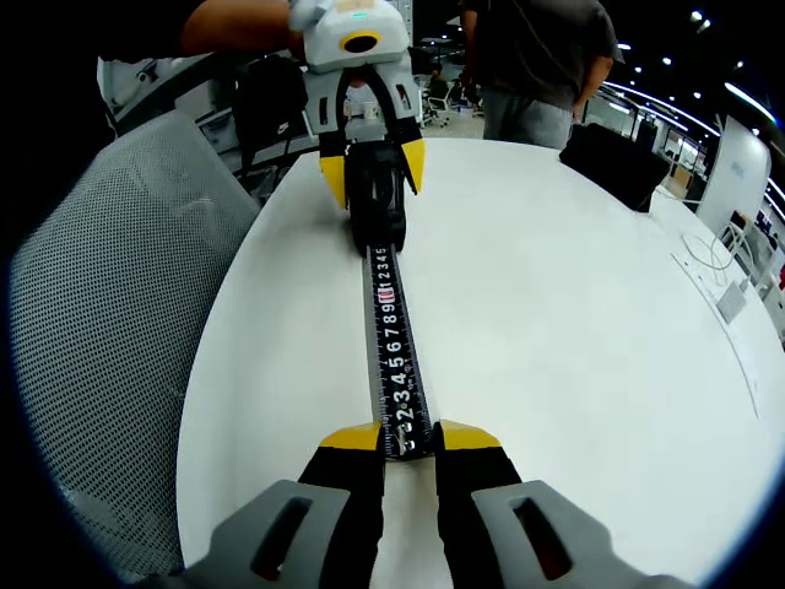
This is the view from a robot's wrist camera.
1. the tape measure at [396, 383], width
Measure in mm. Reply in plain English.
26 mm
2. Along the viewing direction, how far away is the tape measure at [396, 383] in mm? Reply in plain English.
Roughly 132 mm from the viewpoint.
